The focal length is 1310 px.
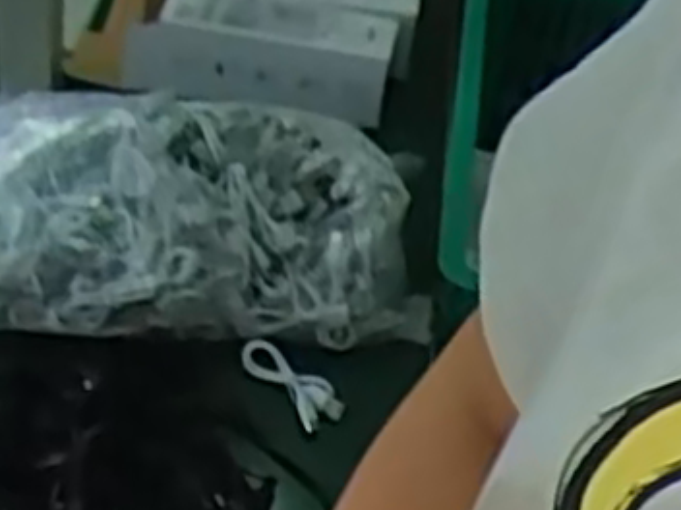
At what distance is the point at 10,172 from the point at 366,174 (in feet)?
0.75

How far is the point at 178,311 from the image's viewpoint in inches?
31.17

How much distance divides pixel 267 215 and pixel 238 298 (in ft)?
0.23

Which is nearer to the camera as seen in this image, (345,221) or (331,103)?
(345,221)

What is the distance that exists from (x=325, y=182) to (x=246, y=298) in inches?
4.45

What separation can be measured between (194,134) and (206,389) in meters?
0.17

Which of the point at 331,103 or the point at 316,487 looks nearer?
the point at 316,487

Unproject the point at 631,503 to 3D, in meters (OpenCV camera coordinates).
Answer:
(0.044, 0.038, 0.203)

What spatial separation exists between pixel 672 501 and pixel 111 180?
2.100 ft

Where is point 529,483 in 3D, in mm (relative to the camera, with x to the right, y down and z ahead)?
(32, 39, 226)

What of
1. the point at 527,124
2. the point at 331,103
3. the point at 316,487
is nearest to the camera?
the point at 527,124

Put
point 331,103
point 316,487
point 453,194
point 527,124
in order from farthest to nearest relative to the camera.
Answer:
point 331,103
point 453,194
point 316,487
point 527,124

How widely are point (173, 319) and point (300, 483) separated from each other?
131 mm

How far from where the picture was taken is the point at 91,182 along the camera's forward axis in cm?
80.7

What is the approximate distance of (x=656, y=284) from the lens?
0.23 metres

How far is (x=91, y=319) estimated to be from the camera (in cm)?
78.6

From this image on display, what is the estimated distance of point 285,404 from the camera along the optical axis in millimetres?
796

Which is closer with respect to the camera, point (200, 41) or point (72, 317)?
point (72, 317)

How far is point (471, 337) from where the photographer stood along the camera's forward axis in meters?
0.42

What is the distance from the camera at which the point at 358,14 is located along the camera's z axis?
1.02 m

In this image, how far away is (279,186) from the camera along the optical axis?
875 mm

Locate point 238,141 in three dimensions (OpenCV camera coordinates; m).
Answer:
(-0.068, -0.075, 0.875)

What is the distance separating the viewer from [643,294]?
22.8 cm
